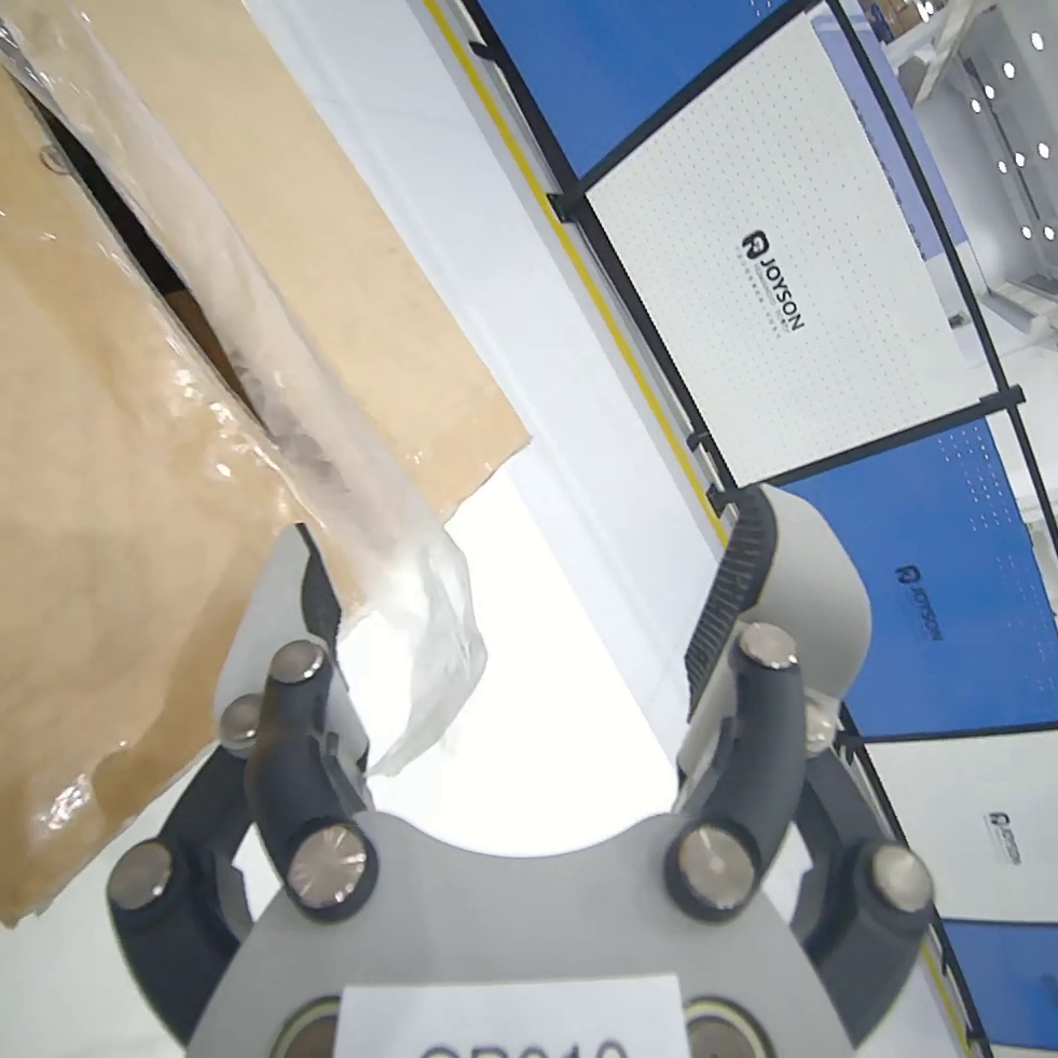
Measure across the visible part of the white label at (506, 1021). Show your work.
Actual size: about 3.1 cm
Endpoints: (338, 1027), (683, 1015)
Size in the image = sqrt((683 - 338)^2 + (1027 - 1015)^2) = 345 px
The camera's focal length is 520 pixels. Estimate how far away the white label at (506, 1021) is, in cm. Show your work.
Distance = focal length * actual size / size in the image = 520 * 3.1 / 345 = 4.7 cm
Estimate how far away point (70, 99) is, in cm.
13.8
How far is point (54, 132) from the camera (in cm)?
13.7
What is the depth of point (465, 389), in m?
0.226
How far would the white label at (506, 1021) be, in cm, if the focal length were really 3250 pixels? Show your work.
Distance = focal length * actual size / size in the image = 3250 * 3.1 / 345 = 29.2 cm
